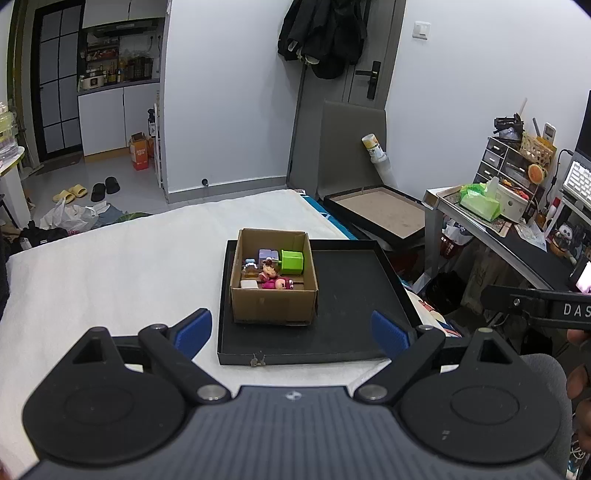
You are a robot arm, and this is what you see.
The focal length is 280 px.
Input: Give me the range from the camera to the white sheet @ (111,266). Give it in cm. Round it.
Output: approximately 58 centimeters
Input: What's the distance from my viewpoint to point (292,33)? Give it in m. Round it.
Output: approximately 1.17 meters
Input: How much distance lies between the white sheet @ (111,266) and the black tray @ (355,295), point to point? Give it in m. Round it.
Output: approximately 0.60 meters
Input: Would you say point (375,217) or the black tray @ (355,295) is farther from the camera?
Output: point (375,217)
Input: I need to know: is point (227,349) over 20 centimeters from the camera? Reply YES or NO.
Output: YES
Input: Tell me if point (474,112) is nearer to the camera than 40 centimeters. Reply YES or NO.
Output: NO
